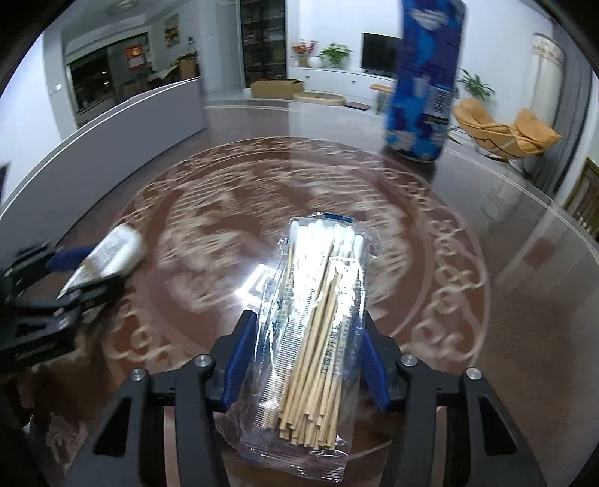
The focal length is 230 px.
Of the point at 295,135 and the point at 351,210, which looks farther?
the point at 295,135

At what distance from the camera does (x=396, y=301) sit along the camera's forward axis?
139 mm

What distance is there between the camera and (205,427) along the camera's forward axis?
48 millimetres

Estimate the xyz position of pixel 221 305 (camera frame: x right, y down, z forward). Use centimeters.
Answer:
(-4.9, 2.8, 13.5)

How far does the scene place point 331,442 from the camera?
3.11 inches

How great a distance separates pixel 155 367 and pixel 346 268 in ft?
0.415

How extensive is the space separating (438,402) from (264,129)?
0.378 m

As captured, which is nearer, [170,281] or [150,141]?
[170,281]

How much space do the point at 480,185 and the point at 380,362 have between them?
31.8 centimetres

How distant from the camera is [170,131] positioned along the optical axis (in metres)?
0.284

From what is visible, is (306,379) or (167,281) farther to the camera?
(167,281)

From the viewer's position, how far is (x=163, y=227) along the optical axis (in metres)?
0.176

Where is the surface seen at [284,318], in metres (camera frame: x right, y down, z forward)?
(-0.009, 0.029, 0.112)

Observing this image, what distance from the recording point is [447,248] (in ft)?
0.554

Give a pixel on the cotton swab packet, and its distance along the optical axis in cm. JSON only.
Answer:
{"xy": [314, 330], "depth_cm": 10.7}

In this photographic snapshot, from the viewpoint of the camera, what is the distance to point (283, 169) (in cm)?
23.3

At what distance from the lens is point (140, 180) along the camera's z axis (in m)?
0.236

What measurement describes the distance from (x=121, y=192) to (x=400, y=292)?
0.326 meters
